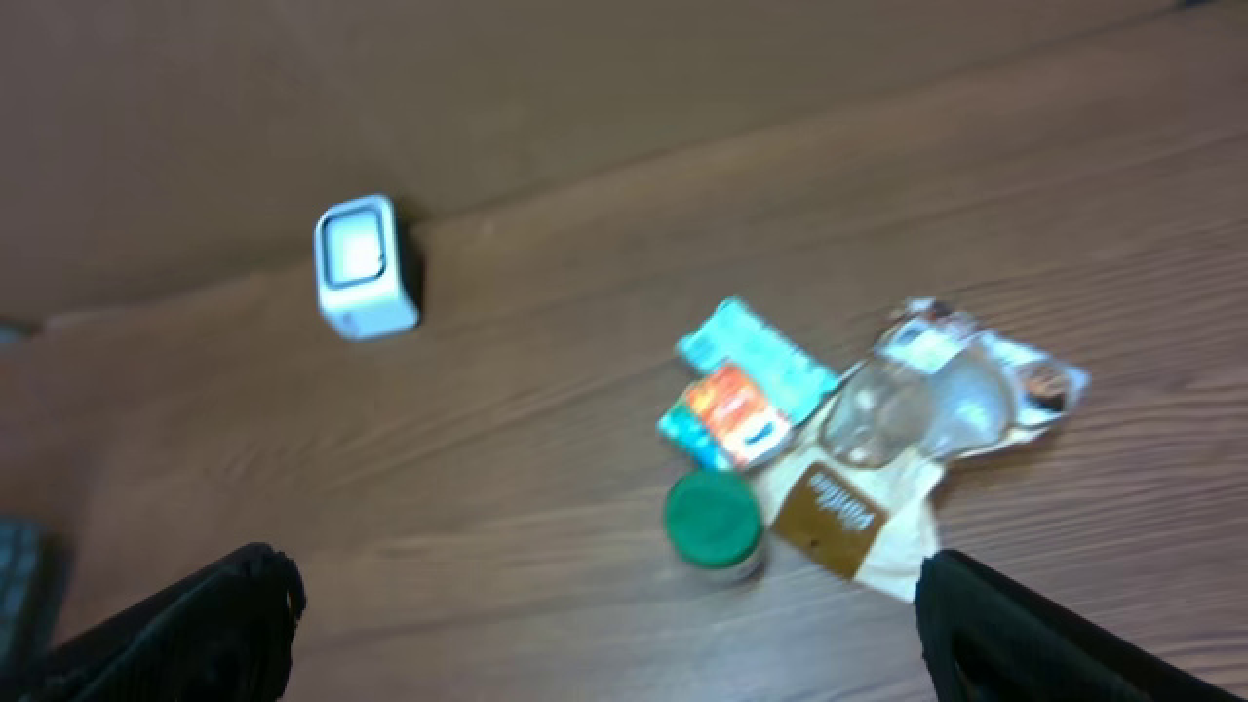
Question: Judging by the image, how wide do you think the round green cap at (x=712, y=517) is, in cm?
Answer: 6.3

Question: distance the round green cap at (x=712, y=517) and the teal packet at (x=734, y=338)
(in cm)
Answer: 17.3

Question: Who is nearer to the camera, the teal packet at (x=734, y=338) or the round green cap at (x=712, y=517)?
Answer: round green cap

